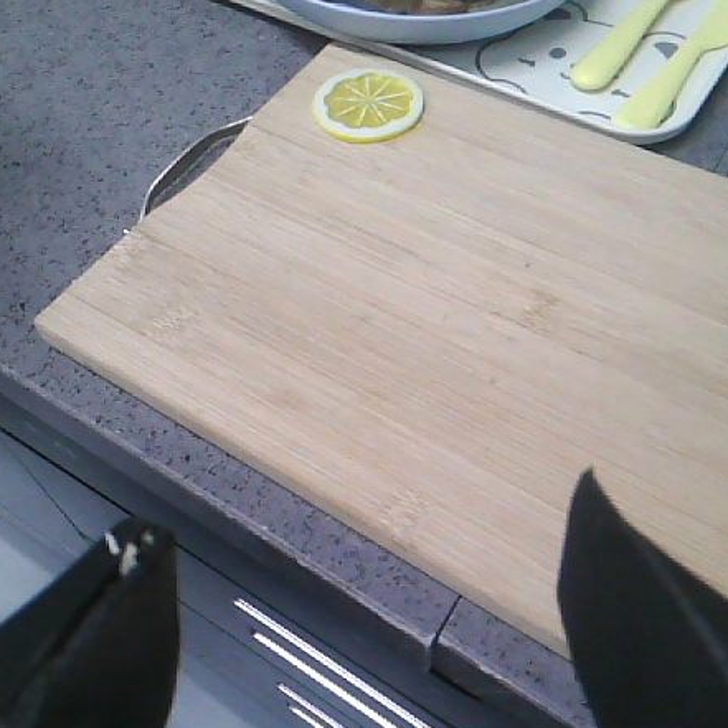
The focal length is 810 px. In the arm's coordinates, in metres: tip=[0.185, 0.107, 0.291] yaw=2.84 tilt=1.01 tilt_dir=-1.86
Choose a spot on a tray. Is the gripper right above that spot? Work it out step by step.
Tray: at (621, 96)
Spot straight below the gripper: below the picture
Offset right in the picture ~ 0.141 m
Offset up in the picture ~ 0.333 m
Picture right, in the arm's axes = (cos(yaw), sin(yaw)) = (cos(2.84), sin(2.84)) = (-0.955, 0.297)
Picture up, in the arm's axes = (-sin(yaw), cos(yaw)) = (-0.297, -0.955)
Move = offset right * picture right + offset up * picture up = 0.141 * (-0.955, 0.297) + 0.333 * (-0.297, -0.955) = (-0.234, -0.276) m
Target = tip + move = (0.185, 0.107) + (-0.234, -0.276) = (-0.049, -0.169) m
Length of the move = sqrt((-0.234)**2 + (-0.276)**2) = 0.362 m
Lined up (within 0.02 m)? 0.362 >= 0.02, so no
